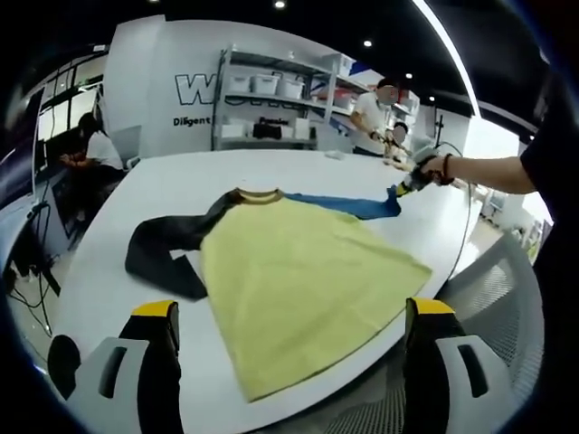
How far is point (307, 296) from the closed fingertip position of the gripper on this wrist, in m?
0.135

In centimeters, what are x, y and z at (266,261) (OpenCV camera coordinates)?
(-4.3, 7.0, 29.3)

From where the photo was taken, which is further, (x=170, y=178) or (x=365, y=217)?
(x=170, y=178)

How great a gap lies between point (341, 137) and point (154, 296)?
1788 millimetres

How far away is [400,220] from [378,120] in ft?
4.780

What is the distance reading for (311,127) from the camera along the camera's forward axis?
2.621 meters

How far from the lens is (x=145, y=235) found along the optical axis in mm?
248

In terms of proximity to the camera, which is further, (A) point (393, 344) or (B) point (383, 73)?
(B) point (383, 73)

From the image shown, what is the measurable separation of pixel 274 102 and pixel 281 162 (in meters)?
2.298

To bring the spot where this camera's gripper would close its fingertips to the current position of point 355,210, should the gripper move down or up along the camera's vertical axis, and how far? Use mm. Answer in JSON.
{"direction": "up", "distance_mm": 69}

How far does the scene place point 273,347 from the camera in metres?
0.172

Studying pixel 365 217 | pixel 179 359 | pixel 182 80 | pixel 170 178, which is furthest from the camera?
pixel 182 80

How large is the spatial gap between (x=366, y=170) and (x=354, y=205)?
65.3 cm

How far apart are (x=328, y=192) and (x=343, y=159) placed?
2.317 feet

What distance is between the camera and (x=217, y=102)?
213.0 cm

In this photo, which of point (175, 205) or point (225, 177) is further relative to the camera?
point (225, 177)

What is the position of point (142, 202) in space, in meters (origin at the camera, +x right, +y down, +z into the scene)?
(-0.413, -0.038, 0.404)

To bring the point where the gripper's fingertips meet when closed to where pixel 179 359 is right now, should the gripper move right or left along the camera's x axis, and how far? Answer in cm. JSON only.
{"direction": "left", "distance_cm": 11.9}

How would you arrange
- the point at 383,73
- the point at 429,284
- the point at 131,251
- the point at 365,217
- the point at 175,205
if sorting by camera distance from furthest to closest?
the point at 383,73, the point at 365,217, the point at 175,205, the point at 429,284, the point at 131,251

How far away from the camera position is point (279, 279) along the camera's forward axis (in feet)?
0.869

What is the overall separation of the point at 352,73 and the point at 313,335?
4.354m

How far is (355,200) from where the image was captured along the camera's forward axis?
1.883ft

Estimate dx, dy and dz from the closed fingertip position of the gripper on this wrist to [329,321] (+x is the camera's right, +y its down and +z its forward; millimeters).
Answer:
(47, 79, 87)

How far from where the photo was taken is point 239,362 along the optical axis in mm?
150

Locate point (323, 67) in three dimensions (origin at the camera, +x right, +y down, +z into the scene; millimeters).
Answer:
(492, -2484, 2447)

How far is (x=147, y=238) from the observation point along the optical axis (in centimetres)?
24.9

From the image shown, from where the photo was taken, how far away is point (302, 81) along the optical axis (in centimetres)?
263.3
